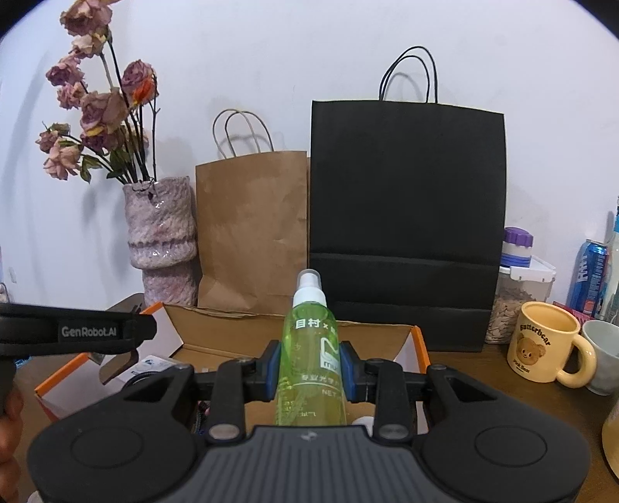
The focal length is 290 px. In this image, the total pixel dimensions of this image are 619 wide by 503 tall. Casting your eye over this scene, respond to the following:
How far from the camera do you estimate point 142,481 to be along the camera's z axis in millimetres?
35

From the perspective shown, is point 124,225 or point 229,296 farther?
point 124,225

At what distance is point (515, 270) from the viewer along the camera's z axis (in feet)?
1.030

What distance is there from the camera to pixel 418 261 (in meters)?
0.345

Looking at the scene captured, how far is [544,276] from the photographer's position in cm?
30.4

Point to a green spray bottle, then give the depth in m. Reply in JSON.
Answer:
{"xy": [311, 348], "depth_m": 0.123}

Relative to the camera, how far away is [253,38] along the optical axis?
15.00 inches

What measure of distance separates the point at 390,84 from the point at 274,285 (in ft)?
1.241

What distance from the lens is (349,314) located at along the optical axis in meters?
0.387

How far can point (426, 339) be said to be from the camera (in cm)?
37.1

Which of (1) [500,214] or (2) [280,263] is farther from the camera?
(2) [280,263]

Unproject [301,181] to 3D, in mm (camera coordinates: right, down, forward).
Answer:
(-13, -145, 407)

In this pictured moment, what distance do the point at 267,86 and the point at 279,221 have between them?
0.821ft

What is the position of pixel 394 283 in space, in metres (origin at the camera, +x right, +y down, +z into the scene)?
(0.108, 0.005, 0.360)

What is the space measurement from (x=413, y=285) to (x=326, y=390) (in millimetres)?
284

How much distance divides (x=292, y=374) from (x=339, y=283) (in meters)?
0.271

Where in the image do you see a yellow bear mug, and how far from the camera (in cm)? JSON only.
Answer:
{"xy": [541, 348], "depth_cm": 26.0}

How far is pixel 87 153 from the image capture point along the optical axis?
1.266 ft

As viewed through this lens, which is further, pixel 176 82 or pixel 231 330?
pixel 176 82
